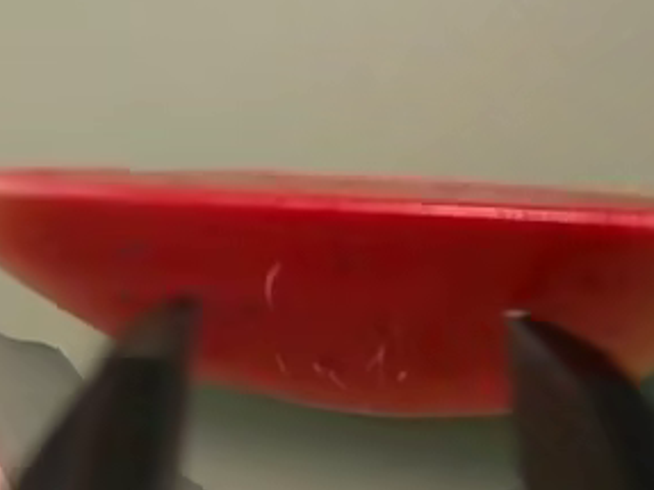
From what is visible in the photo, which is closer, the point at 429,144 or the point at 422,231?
the point at 422,231

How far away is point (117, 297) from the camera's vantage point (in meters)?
0.130

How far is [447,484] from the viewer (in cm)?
17.7

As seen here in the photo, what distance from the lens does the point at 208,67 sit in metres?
0.213

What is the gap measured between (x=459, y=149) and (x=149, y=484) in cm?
11.9

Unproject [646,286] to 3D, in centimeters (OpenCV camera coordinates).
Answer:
(4.0, 0.5, 11.4)

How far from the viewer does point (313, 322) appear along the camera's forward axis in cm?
12.6

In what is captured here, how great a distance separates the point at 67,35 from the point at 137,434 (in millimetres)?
159

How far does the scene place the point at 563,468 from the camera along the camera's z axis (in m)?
0.103

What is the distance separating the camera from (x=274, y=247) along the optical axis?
117 millimetres

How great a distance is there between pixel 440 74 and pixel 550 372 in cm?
10.2

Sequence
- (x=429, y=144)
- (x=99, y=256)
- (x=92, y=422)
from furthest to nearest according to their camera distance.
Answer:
(x=429, y=144), (x=99, y=256), (x=92, y=422)

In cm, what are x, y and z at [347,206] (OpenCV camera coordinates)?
(0.2, -0.5, 11.1)

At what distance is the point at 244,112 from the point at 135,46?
3.7 cm

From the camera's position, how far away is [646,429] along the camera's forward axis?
0.097m

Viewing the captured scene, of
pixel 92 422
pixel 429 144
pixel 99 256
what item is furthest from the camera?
pixel 429 144

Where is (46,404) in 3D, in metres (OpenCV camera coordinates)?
(-0.065, 0.037, 0.205)

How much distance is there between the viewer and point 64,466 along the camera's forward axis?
3.54 inches

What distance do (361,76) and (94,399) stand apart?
12.0cm

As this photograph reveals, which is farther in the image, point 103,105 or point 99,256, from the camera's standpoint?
point 103,105

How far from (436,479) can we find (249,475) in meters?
0.040

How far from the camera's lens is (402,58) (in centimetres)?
20.0

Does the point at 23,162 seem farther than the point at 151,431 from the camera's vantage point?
Yes
